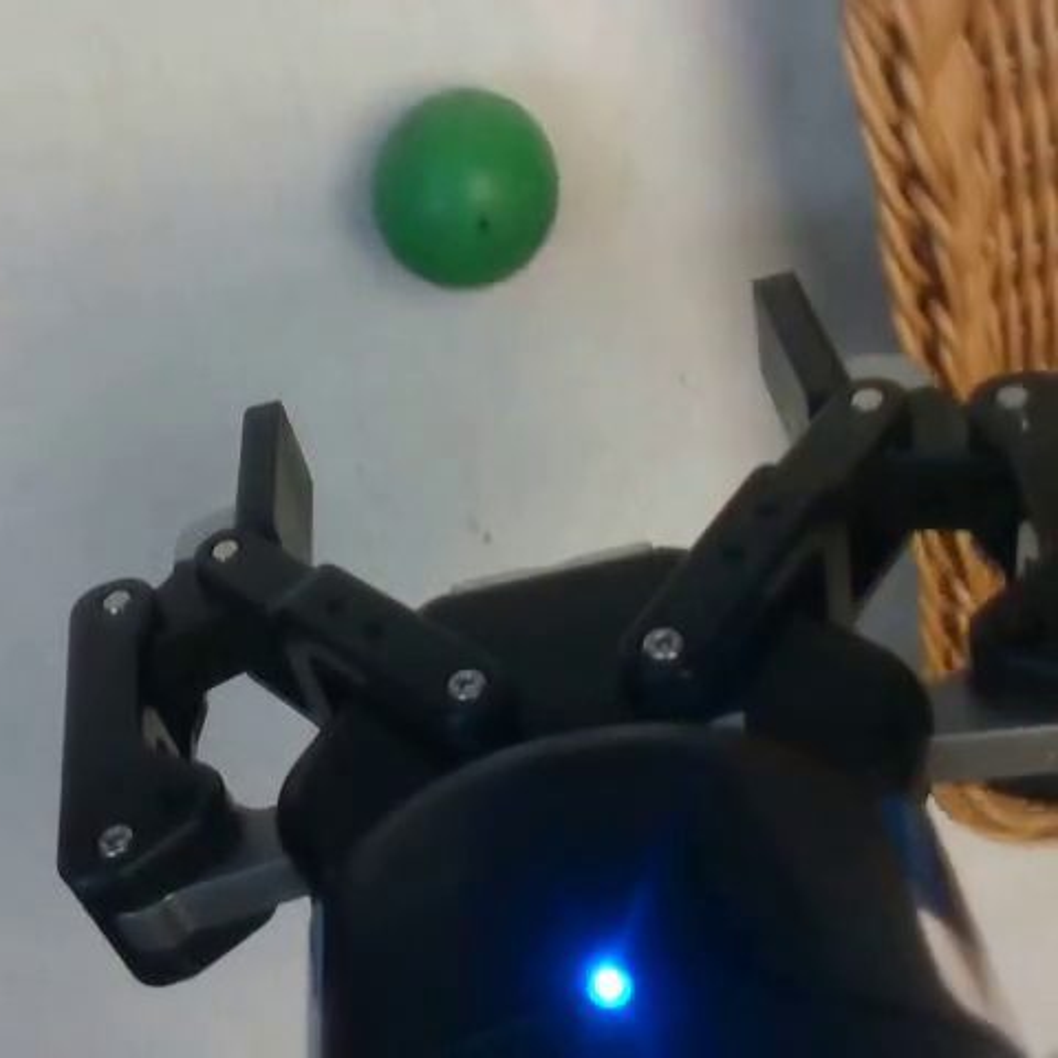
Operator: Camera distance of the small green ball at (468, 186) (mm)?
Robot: ~294 mm
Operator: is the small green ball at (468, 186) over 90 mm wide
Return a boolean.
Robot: false
